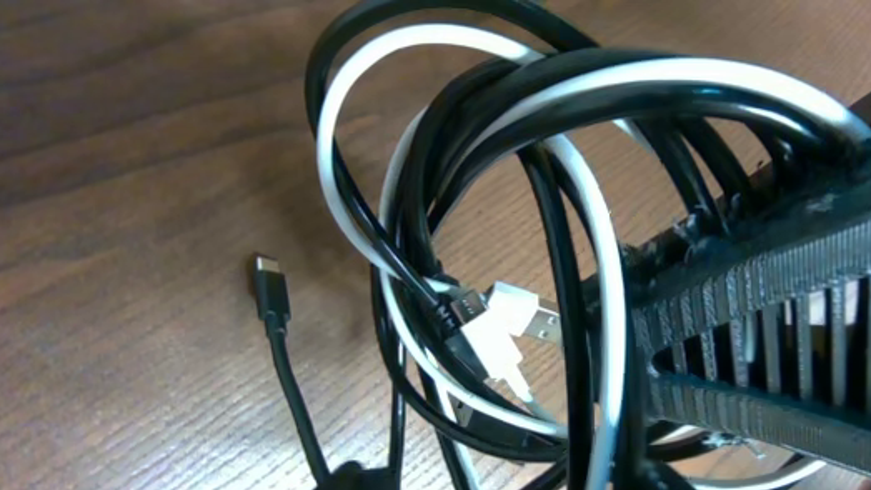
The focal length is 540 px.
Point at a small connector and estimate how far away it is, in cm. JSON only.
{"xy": [267, 277], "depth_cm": 19.1}
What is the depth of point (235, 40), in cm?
19.0
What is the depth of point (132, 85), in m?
0.174
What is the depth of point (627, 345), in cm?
8.9
